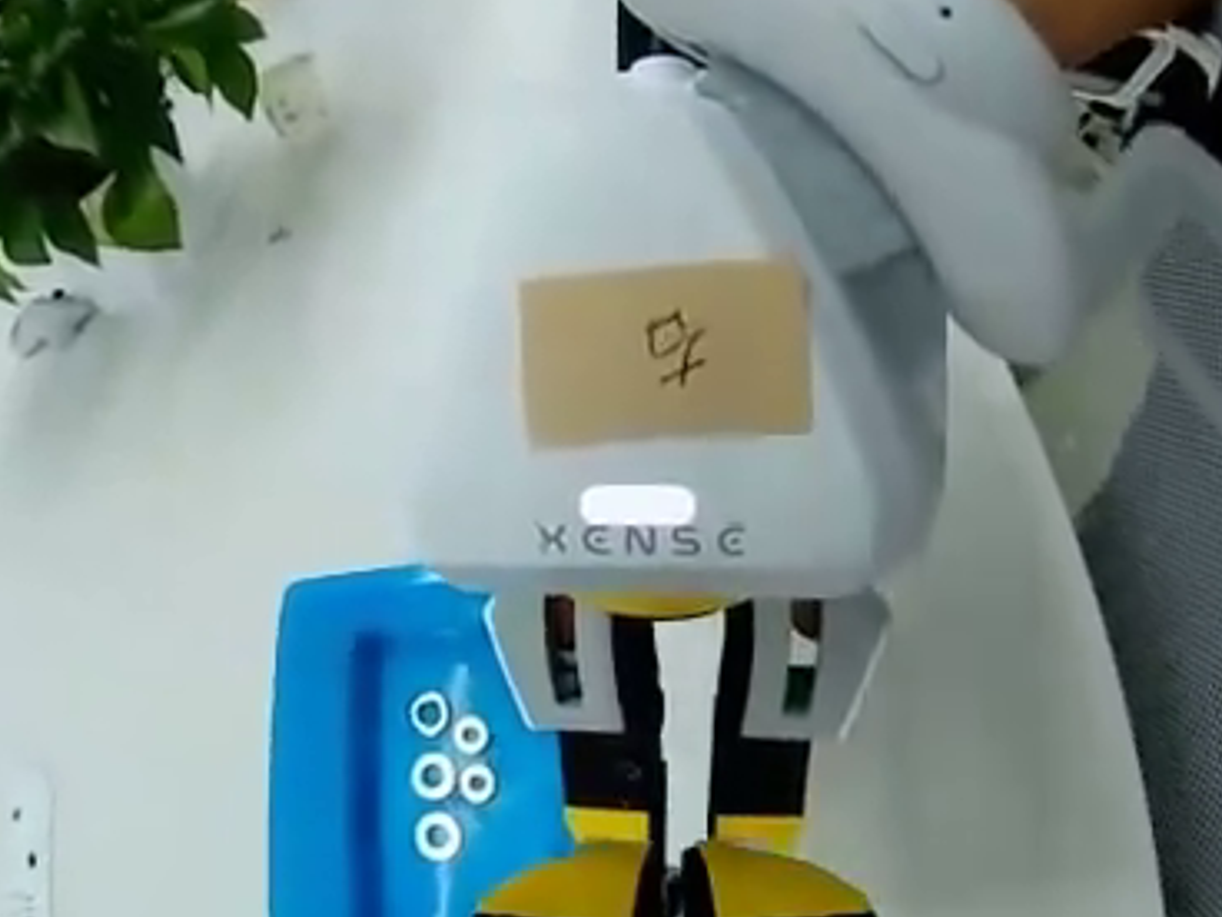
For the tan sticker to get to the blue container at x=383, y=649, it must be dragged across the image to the left.
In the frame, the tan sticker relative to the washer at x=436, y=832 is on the right.
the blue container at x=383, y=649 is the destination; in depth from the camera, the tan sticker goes farther
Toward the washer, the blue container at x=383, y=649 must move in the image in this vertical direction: down.
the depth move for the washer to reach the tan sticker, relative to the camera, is closer
